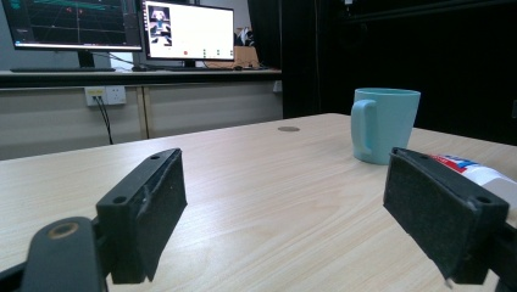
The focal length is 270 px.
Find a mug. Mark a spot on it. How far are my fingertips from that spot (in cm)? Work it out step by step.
Where the fingertips would meet: at (281, 163), depth: about 11.4 cm
Mug: at (384, 106), depth: about 34.4 cm
Forward = object depth - fingertip depth = 34.4 - 11.4 = 23.0 cm
Right of the fingertips: about 15.5 cm
Down from the fingertips: about -5.9 cm
Straight-line distance = sqrt(forward^2 + right^2 + down^2) = sqrt(23.0^2 + 15.5^2 + (-5.9)^2) = 28.4 cm
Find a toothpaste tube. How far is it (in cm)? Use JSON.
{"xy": [500, 185], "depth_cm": 24.4}
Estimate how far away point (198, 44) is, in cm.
143.5
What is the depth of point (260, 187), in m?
0.30
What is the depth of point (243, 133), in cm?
54.7
